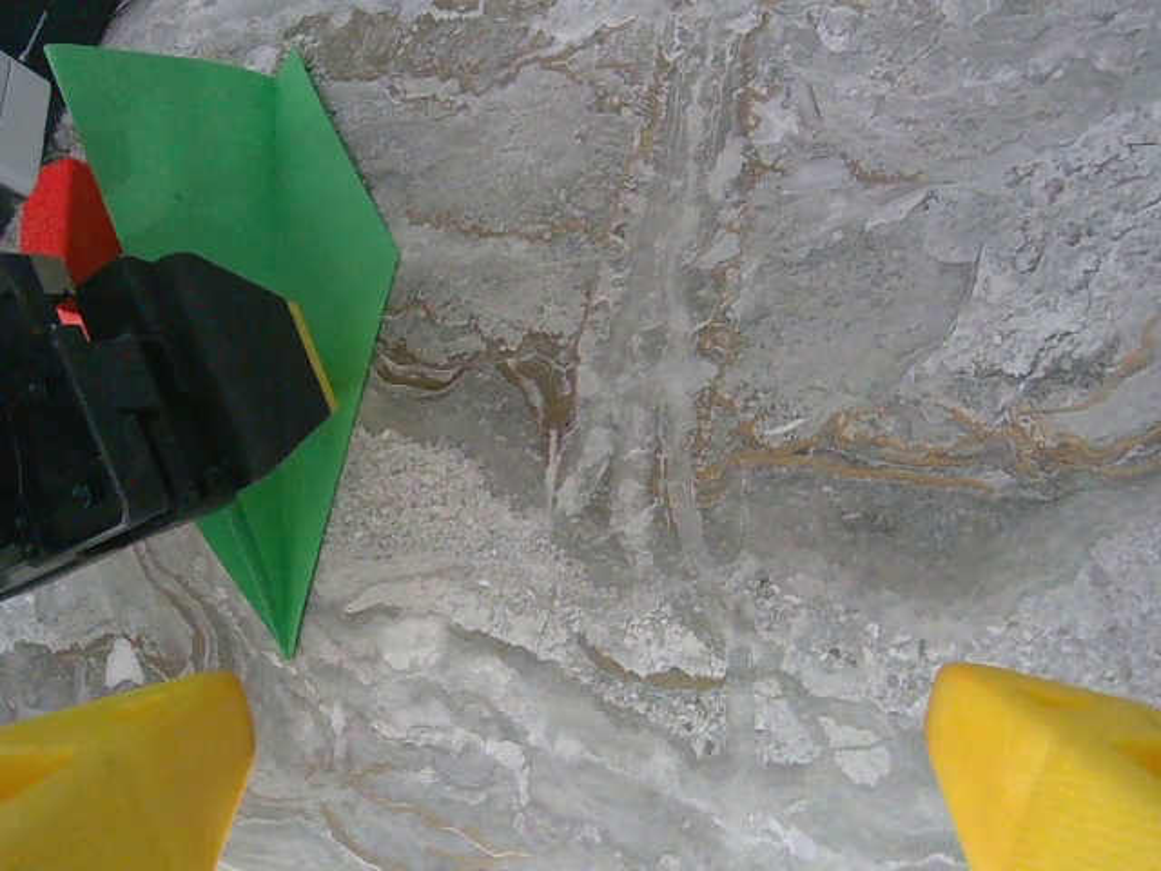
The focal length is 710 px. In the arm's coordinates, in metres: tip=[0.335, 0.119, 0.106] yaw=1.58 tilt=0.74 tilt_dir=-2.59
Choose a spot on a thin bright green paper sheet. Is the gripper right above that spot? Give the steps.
Thin bright green paper sheet: at (220, 162)
Spot straight below the gripper: (744, 637)
Error right in the picture ≈ -0.161 m
Error up in the picture ≈ 0.152 m
Picture right, in the arm's axes = (cos(yaw), sin(yaw)) = (cos(1.58), sin(1.58)) = (-0.009, 1.000)
Picture up, in the arm's axes = (-sin(yaw), cos(yaw)) = (-1.000, -0.009)
Move = error right × picture right + error up × picture up = -0.161 × (-0.009, 1.000) + 0.152 × (-1.000, -0.009) = (-0.151, -0.162) m
New position = tip + move = (0.335, 0.119) + (-0.151, -0.162) = (0.184, -0.043) m
Distance to move = √((-0.151)² + (-0.162)²) = 0.221 m
Lined up (within 0.02 m)? 0.221 ≥ 0.02, so no
